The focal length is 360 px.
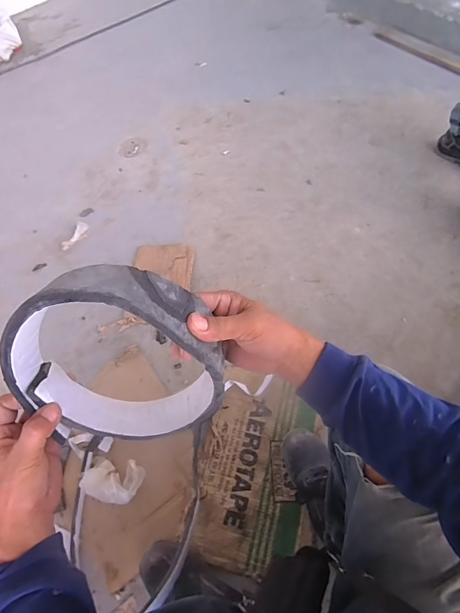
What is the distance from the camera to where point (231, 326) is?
349 millimetres

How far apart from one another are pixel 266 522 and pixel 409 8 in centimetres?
189.1

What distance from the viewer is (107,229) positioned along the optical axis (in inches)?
45.92

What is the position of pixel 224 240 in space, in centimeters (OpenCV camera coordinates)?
(-1.7, -20.7, 111.1)

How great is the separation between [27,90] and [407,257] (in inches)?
65.55

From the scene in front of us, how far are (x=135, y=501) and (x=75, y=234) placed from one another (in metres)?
0.813

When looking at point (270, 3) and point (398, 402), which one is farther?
point (270, 3)

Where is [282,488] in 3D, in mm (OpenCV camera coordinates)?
(118, 407, 794)

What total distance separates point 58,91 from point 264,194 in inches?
41.87

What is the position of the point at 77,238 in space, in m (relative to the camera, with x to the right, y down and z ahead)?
(-0.492, -0.220, 1.147)

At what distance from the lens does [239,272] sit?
1.072m

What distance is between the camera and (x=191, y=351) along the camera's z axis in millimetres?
343

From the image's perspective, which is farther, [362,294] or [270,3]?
[270,3]

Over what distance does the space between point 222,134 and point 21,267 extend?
2.773ft

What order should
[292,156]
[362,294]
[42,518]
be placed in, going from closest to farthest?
1. [42,518]
2. [362,294]
3. [292,156]

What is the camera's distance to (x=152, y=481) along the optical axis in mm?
823

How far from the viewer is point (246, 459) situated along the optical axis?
829 mm

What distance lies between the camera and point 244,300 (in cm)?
38.4

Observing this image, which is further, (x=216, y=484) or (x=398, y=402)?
(x=216, y=484)

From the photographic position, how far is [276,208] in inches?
45.37

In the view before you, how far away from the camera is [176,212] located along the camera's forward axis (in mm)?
1167

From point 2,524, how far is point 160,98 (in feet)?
5.232

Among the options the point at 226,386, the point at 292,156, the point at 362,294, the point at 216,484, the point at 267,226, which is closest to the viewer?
the point at 216,484
